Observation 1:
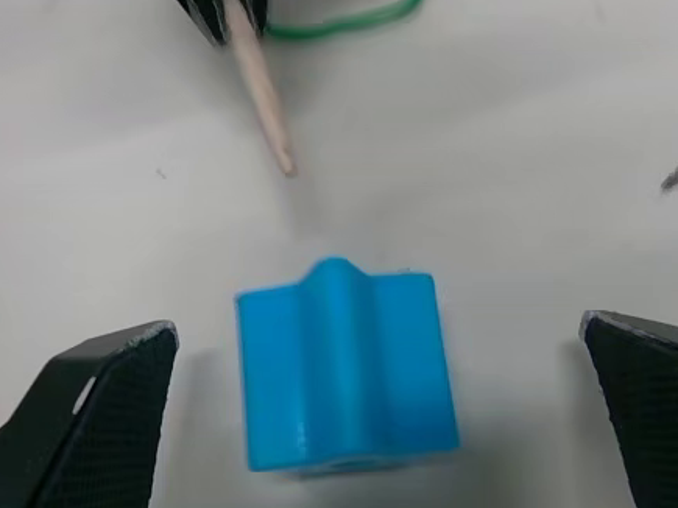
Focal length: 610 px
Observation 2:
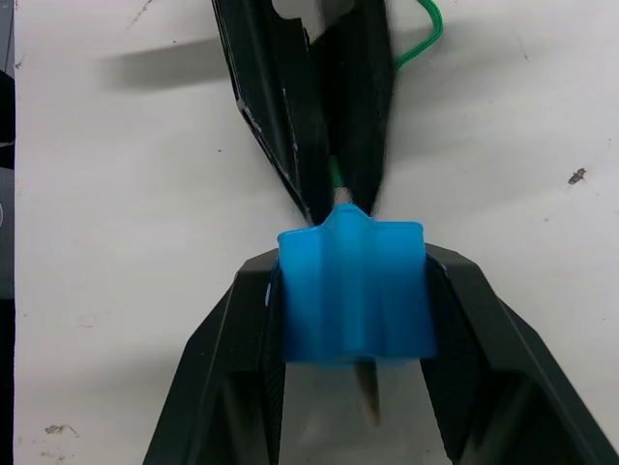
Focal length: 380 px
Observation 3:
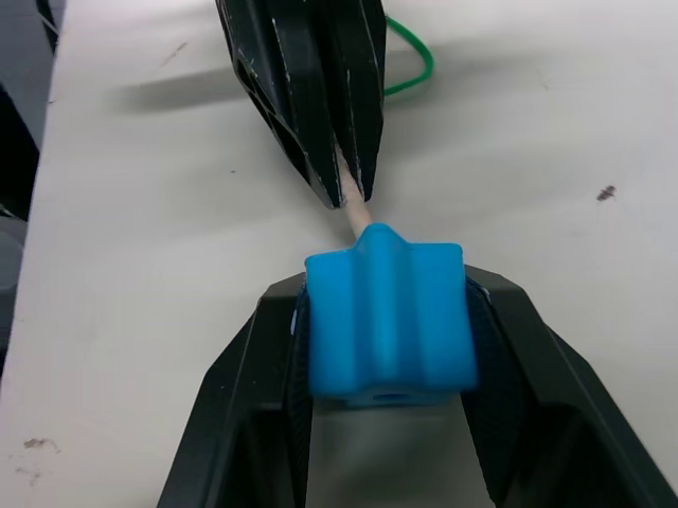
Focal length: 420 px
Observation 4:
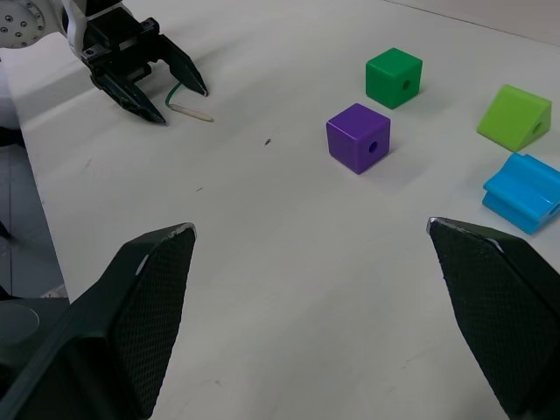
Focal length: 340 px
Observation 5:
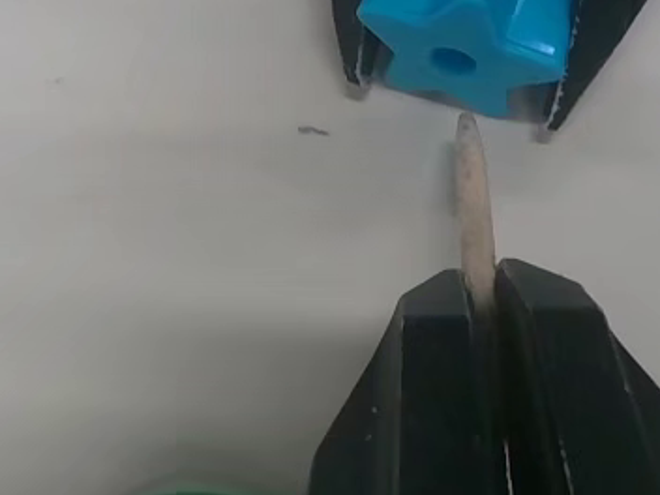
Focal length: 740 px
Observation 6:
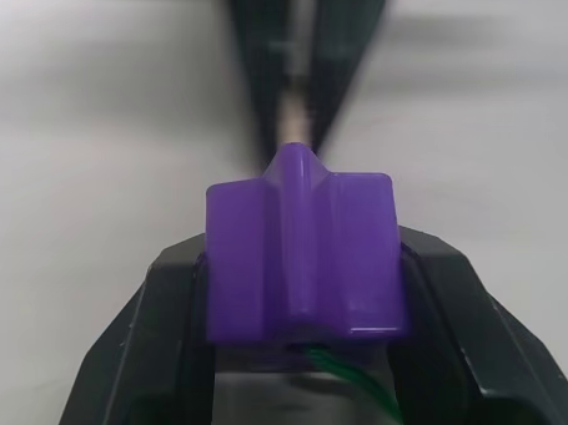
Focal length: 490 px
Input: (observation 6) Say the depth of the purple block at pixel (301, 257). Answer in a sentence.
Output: From where the picture was taken, the purple block at pixel (301, 257) is about 7.0 centimeters away.
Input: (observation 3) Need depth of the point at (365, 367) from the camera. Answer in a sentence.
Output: The point at (365, 367) has a depth from the camera of 7.1 centimeters.
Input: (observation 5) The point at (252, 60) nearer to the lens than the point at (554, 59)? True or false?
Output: False
